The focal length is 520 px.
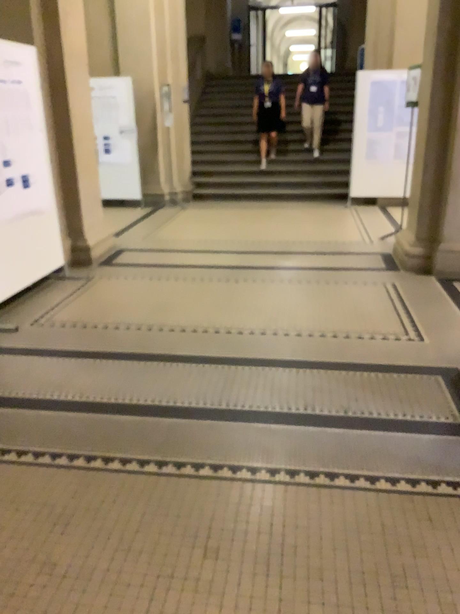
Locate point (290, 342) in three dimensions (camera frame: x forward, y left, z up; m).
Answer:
(3.37, -0.40, -0.28)

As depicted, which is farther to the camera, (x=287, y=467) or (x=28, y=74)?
(x=28, y=74)

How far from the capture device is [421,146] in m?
4.55

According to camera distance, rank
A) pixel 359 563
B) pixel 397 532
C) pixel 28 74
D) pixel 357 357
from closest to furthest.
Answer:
pixel 359 563
pixel 397 532
pixel 357 357
pixel 28 74

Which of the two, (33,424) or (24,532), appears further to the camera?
(33,424)

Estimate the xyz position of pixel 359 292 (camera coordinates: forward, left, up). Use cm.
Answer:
(426, -107, 6)

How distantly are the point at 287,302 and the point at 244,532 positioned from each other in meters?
2.40

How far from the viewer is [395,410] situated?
2600 mm

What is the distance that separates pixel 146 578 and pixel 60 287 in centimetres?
319

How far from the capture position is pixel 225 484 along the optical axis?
2.09 m

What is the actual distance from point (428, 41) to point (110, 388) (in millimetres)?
3837

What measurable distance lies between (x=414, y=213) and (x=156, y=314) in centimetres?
260

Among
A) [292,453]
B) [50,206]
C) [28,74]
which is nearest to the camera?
[292,453]

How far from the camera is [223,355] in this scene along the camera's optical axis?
3.23 metres

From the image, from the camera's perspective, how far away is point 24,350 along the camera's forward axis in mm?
3342

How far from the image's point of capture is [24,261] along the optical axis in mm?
4070

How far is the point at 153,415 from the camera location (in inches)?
102

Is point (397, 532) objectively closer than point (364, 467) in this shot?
Yes

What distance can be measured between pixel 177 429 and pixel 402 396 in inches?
47.1

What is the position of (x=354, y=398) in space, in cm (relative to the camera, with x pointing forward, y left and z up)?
(271, -66, -51)

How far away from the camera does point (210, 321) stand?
373 cm

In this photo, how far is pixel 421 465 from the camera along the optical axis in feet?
7.14

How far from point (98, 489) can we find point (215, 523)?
52cm
